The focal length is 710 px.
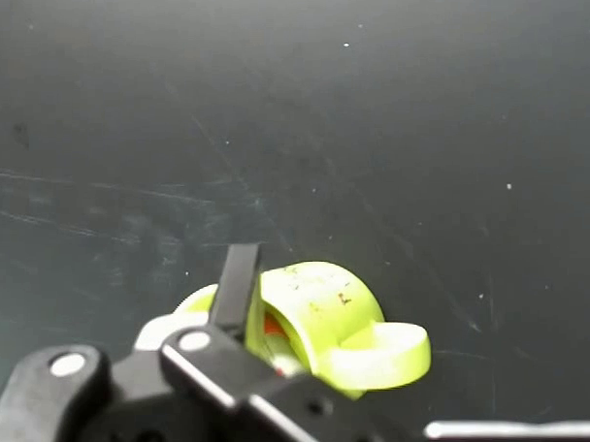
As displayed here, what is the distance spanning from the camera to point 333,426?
89 mm

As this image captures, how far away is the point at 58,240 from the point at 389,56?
0.881 feet

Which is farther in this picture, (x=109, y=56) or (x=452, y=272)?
(x=109, y=56)

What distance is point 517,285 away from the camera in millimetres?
367

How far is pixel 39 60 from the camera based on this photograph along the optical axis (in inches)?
19.88

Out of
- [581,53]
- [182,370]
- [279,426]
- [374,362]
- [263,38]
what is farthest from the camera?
[263,38]

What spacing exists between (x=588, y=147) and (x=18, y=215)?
0.39 m

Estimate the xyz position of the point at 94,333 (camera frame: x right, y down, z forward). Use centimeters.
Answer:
(-13.7, 7.7, 49.8)

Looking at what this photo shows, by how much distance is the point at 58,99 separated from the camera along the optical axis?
49.9 cm

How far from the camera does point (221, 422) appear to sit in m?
0.10

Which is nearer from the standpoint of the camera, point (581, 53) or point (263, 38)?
point (581, 53)

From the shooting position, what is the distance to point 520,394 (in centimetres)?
37.1

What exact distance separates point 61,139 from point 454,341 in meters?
0.30

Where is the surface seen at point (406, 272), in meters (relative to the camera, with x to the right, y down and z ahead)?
(0.062, 0.029, 0.393)

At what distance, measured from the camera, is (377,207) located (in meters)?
0.40

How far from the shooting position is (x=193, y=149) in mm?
452

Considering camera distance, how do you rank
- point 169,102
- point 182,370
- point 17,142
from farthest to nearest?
point 17,142, point 169,102, point 182,370

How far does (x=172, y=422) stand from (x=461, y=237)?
0.29m

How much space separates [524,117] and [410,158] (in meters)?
0.06

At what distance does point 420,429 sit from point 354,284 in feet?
0.29

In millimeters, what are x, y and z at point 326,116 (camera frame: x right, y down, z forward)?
(18, -60, 409)

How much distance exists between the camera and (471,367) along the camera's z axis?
0.38 m
